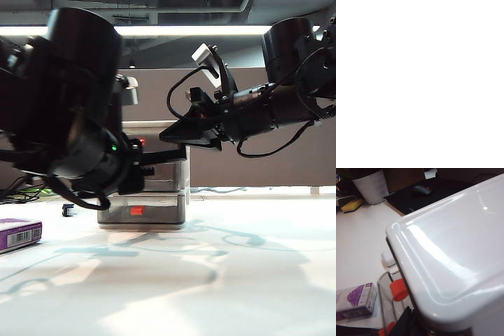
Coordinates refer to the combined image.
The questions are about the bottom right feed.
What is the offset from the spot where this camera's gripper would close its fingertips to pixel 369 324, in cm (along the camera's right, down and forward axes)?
(-7.9, 8.2, 17.3)

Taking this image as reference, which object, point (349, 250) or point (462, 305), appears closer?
point (462, 305)

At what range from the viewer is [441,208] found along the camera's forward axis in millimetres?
163

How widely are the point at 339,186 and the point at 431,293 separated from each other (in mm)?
1029

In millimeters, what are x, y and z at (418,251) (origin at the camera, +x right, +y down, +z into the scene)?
(-1, 0, 114)

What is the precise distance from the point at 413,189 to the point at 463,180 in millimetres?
205

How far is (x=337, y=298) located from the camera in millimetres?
295

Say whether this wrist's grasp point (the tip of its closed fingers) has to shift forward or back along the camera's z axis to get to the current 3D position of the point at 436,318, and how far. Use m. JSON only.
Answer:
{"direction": "back", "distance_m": 0.024}

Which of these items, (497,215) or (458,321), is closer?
(458,321)

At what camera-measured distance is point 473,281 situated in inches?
3.20

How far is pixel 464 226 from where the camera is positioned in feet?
0.406

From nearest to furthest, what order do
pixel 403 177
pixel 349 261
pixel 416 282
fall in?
pixel 416 282, pixel 349 261, pixel 403 177

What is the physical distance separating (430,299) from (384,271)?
303 mm

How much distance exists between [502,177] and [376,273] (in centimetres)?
30.4

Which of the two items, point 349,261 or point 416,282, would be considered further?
point 349,261

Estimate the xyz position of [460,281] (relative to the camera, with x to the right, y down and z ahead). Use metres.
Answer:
(0.022, 0.016, 0.083)

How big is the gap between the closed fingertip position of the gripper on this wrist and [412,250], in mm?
44

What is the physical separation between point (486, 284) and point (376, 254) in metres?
0.388

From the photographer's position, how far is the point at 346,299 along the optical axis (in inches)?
11.33

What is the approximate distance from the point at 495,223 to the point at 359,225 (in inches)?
24.38

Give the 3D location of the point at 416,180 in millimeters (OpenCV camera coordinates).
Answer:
(-18, -394, 881)

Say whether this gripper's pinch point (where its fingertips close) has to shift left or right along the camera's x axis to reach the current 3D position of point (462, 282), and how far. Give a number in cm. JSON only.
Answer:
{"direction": "right", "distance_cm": 2.6}

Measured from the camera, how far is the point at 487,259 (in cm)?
9.0

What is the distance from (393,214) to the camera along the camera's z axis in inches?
25.10

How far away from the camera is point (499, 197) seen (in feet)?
0.481

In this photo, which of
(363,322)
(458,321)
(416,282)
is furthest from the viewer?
(363,322)

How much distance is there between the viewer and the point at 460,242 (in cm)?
11.0
